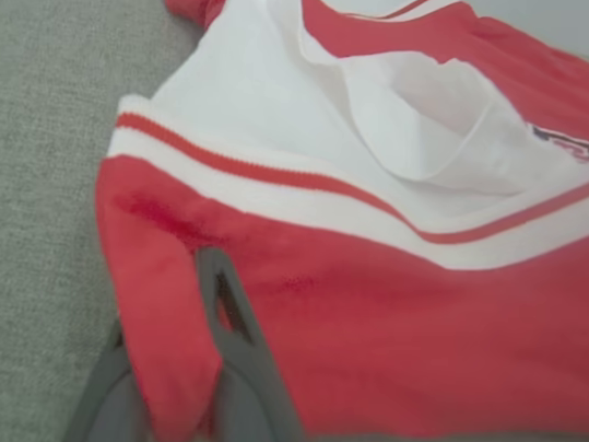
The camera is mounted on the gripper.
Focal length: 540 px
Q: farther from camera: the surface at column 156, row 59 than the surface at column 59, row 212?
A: yes
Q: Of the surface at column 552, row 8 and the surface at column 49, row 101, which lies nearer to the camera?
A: the surface at column 49, row 101
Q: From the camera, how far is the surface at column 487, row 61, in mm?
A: ~291 millimeters
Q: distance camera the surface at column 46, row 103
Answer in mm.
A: ~156 millimeters
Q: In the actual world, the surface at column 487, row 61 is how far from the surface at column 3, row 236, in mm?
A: ~251 millimeters
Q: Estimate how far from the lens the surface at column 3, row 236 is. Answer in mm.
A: ~121 millimeters
